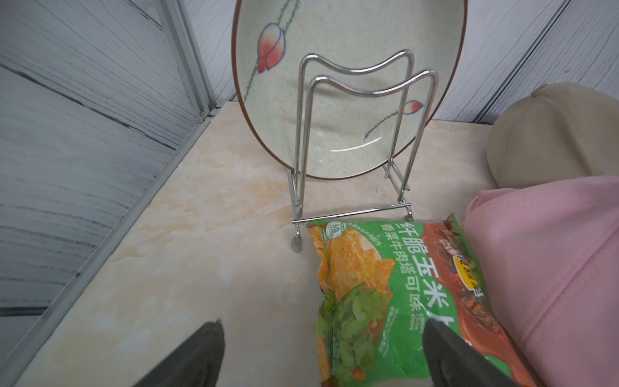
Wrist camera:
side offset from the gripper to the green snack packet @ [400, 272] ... Right: 2 inches
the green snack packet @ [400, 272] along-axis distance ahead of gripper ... 2 inches
